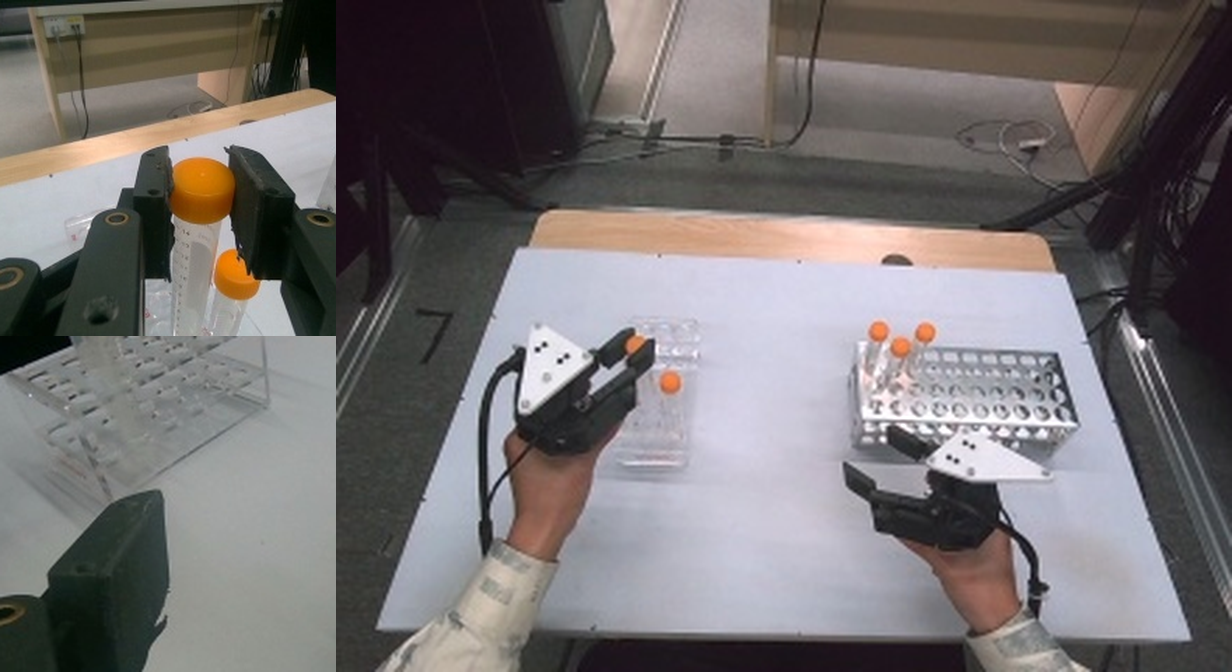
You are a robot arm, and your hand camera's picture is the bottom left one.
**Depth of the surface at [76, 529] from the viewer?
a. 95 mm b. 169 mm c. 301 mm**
c

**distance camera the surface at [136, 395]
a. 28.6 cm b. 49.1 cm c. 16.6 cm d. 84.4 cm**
a

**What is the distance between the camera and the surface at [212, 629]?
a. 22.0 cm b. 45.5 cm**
a

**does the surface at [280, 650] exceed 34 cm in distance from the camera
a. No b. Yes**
a

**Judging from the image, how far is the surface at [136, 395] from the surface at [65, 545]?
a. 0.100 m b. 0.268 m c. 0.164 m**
a

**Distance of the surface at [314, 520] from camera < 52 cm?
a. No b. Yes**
b

